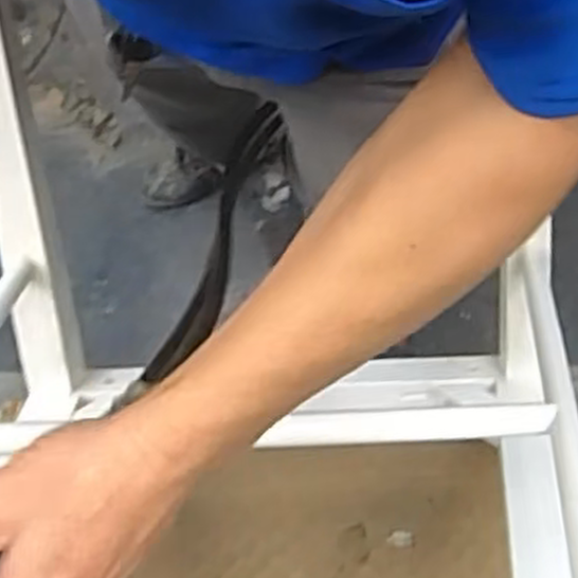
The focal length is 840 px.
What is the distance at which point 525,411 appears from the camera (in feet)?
1.779

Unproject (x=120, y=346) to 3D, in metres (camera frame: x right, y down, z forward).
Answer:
(-0.253, 0.083, 1.382)

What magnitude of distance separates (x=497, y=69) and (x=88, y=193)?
3.941 feet

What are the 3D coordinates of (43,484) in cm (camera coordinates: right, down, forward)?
(-9.7, 7.7, 37.8)

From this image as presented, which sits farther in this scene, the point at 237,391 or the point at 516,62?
the point at 237,391

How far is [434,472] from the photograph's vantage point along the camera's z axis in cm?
82.7

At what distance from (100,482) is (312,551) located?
492 millimetres

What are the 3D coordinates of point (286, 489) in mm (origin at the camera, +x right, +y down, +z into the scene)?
(1, 188, 846)

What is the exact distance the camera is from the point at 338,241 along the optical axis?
1.164ft

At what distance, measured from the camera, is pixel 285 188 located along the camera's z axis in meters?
1.413

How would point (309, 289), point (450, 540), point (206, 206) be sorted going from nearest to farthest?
point (309, 289) → point (450, 540) → point (206, 206)

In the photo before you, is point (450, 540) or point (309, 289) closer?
point (309, 289)

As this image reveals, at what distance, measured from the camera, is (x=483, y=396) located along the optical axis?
0.801m

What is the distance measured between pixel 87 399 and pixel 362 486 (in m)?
0.273

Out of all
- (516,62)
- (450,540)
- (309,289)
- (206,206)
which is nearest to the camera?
(516,62)

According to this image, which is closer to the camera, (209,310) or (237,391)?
(237,391)

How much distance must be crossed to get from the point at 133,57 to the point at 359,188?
0.382 meters

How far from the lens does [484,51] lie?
311mm

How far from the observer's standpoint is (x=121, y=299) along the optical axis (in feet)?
4.593

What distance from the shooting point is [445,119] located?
33.7cm

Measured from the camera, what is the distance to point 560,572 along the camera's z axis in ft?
1.985

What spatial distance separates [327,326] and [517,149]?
0.106m

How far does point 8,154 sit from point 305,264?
0.455 meters
